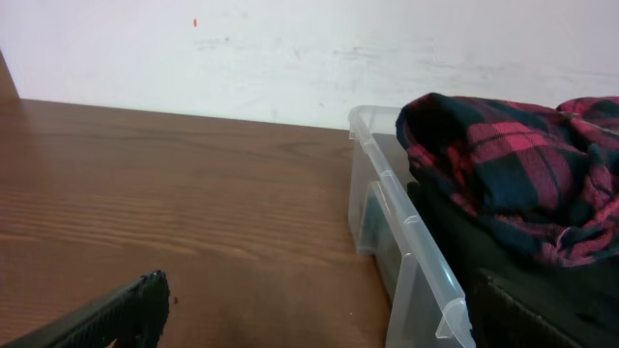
Would point [564, 246] be more than 7 cm from the camera in this shot? (yes/no)
Yes.

Need the farther of the plaid shirt at pixel [503, 169] and the pale wall at pixel [310, 48] from the camera.
The pale wall.

Say the depth of point [204, 328]. In cm, please. Round it.
26 cm.

i need the depth for point [146, 188]
In cm, please. Round it.
40 cm.

For this image, determine the depth of point [272, 254]. In cm, please. Round it.
33 cm.

What's the camera's distance to point [593, 181]? In cm, please. Round it.
18 cm.

Next, the distance between the plaid shirt at pixel [503, 169] and the pale wall at pixel [310, 48]. In cm, please. Round it.
43 cm.

Need the closer of point [593, 102] and point [35, 209] to the camera.
Point [593, 102].

